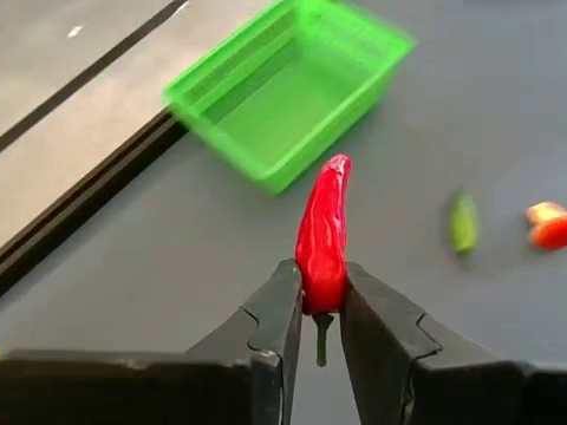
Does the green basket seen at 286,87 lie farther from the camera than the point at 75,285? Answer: Yep.
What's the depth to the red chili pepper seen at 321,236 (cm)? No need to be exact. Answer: 10
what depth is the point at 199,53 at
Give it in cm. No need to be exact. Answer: 158
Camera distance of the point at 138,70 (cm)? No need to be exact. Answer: 158
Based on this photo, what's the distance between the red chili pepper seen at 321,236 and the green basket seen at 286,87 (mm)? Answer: 261
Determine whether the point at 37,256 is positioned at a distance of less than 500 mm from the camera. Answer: Yep.
